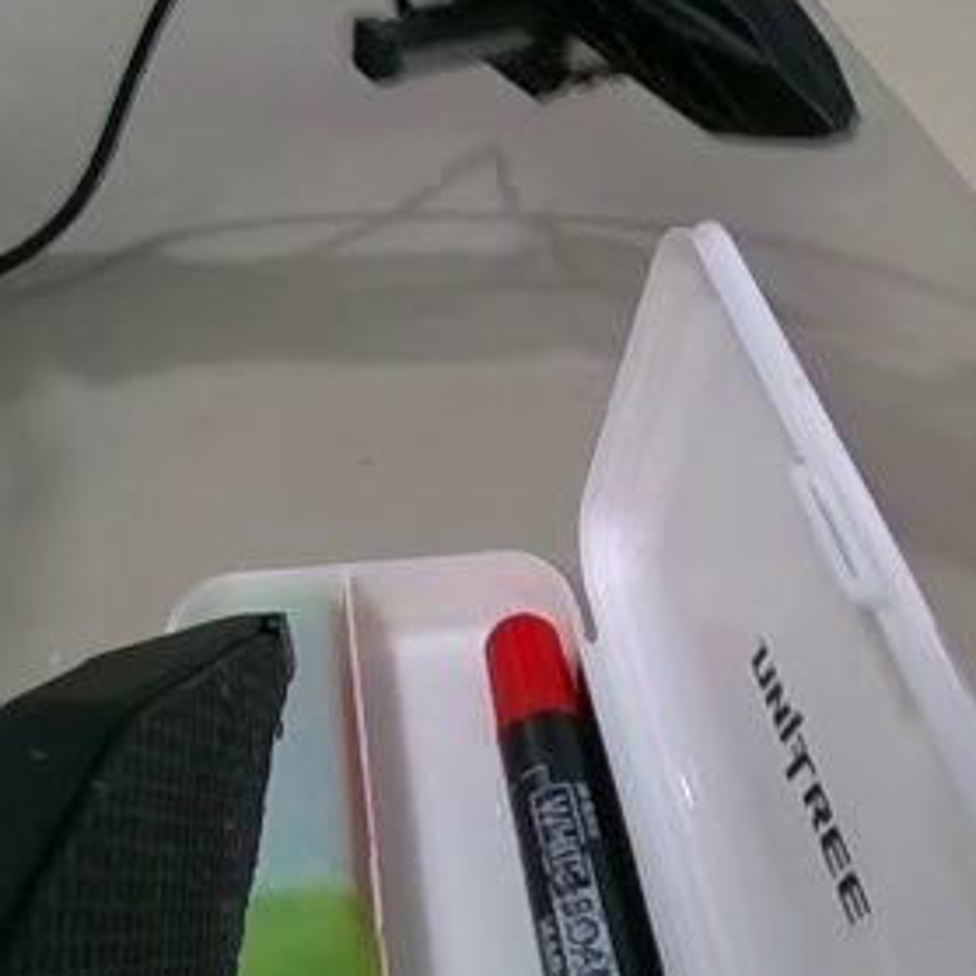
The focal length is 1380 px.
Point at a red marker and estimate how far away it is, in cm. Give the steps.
Pixel: (568, 897)
Edges: (536, 920), (628, 900)
Size in pixels = sqrt((628 - 536)^2 + (920 - 900)^2) = 94 px
True size ≈ 1.7 cm
Depth = focal length * true size / size in pixels = 1380 * 1.7 / 94 = 25.0 cm
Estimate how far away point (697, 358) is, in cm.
24.8
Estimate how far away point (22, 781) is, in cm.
6.9
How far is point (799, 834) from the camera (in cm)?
20.8
